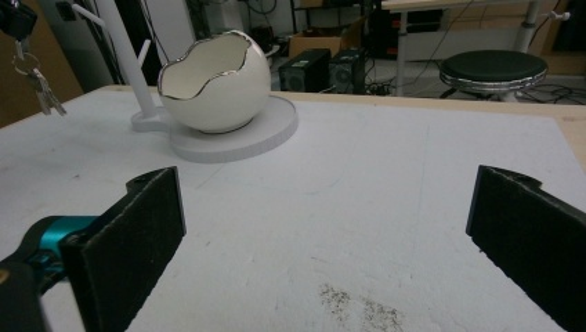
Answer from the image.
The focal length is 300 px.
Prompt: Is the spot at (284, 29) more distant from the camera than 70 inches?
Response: yes

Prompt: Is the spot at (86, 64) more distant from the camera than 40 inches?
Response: yes

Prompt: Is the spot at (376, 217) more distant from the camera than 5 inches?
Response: yes

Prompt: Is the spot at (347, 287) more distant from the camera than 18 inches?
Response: no

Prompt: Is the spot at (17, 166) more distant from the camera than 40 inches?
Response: no

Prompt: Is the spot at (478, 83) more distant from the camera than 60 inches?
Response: no

